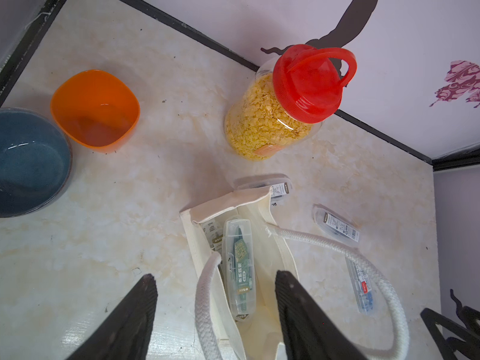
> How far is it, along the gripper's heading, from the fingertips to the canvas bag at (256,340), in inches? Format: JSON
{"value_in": 3.6}
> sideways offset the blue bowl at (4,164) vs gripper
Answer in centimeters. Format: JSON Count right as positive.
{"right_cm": -32.2}
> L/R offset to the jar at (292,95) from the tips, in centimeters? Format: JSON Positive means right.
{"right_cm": 10.7}
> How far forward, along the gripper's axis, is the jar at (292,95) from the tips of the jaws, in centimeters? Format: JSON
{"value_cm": 22.5}
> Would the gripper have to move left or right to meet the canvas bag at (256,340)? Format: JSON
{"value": "right"}
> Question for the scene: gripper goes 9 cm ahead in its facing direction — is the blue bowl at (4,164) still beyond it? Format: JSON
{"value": true}
